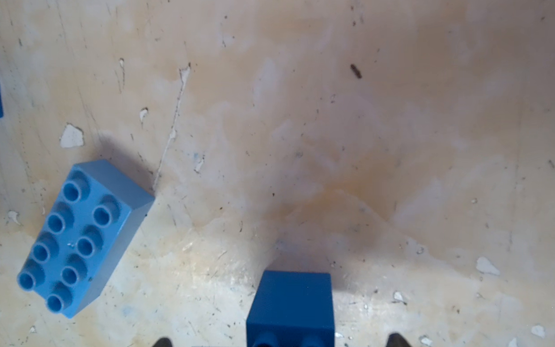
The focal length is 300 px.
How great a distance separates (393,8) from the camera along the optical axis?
4.78 inches

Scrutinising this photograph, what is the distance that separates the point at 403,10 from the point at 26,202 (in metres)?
0.199

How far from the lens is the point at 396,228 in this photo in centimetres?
13.2

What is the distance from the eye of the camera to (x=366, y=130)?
129mm

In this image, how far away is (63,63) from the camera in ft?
0.471

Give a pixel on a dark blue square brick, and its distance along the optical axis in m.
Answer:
(291, 304), 0.116 m

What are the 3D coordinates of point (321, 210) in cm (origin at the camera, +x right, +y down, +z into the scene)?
(2.0, 1.6, 13.6)

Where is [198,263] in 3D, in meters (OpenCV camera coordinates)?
(-0.039, 0.041, 0.148)

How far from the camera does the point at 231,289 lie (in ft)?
0.482

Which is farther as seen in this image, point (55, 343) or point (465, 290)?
point (55, 343)

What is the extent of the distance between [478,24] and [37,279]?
21.2cm

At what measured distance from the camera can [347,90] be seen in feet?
0.419

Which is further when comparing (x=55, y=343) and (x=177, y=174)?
(x=55, y=343)

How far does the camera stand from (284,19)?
128 millimetres

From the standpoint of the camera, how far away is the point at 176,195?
0.473ft

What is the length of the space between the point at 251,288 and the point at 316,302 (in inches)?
1.59
